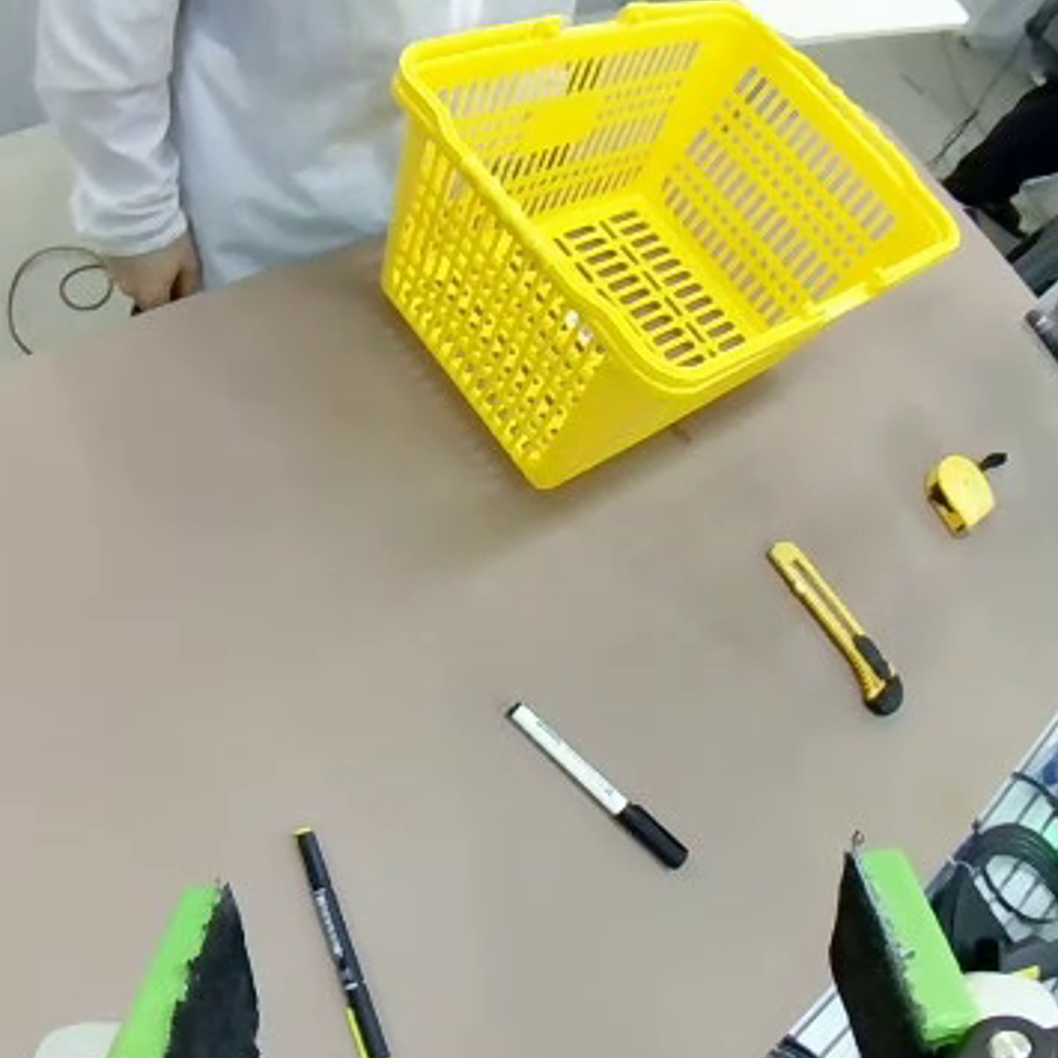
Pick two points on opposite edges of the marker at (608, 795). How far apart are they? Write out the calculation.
Actual size ≈ 13.8 cm
Edge pixels: (511, 707), (683, 863)
Size in pixels = sqrt((683 - 511)^2 + (863 - 707)^2) = 232 px
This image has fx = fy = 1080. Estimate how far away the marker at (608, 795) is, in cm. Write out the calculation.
Depth = focal length * actual size / size in pixels = 1080 * 13.8 / 232 = 64.2 cm
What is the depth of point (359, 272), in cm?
72.7
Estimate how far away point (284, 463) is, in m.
0.65
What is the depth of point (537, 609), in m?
0.66
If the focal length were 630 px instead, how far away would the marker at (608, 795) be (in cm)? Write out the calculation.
Depth = focal length * actual size / size in pixels = 630 * 13.8 / 232 = 37.5 cm
